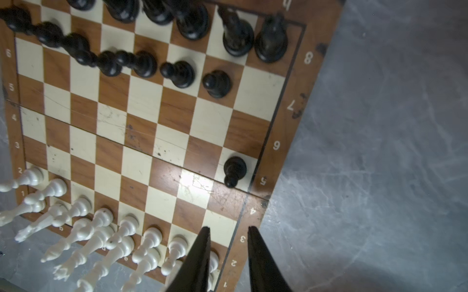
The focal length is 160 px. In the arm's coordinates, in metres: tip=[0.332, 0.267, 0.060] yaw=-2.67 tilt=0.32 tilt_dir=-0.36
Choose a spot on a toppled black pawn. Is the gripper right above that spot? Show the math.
Toppled black pawn: at (179, 72)
Where the gripper would land: (235, 203)
Error right in the picture ≈ -0.032 m
Error up in the picture ≈ 0.086 m
Picture right, in the arm's axes = (cos(yaw), sin(yaw)) = (cos(-2.67), sin(-2.67)) = (-0.891, -0.454)
Picture up, in the arm's axes = (-sin(yaw), cos(yaw)) = (0.454, -0.891)
Move = error right × picture right + error up × picture up = -0.032 × (-0.891, -0.454) + 0.086 × (0.454, -0.891) = (0.068, -0.062) m
Target = tip + move = (0.332, 0.267) + (0.068, -0.062) = (0.400, 0.205) m
Length of the move = √(0.068² + (-0.062)²) = 0.092 m
Lined up (within 0.02 m)? 0.092 ≥ 0.02, so no
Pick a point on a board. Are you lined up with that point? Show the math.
Board: at (139, 140)
Where the gripper would land: (235, 203)
Error right in the picture ≈ -0.075 m
Error up in the picture ≈ 0.043 m
Picture right, in the arm's axes = (cos(yaw), sin(yaw)) = (cos(-2.67), sin(-2.67)) = (-0.891, -0.454)
Picture up, in the arm's axes = (-sin(yaw), cos(yaw)) = (0.454, -0.891)
Move = error right × picture right + error up × picture up = -0.075 × (-0.891, -0.454) + 0.043 × (0.454, -0.891) = (0.086, -0.004) m
Target = tip + move = (0.332, 0.267) + (0.086, -0.004) = (0.418, 0.263) m
Length of the move = √(0.086² + (-0.004)²) = 0.086 m
Lined up (within 0.02 m)? 0.086 ≥ 0.02, so no
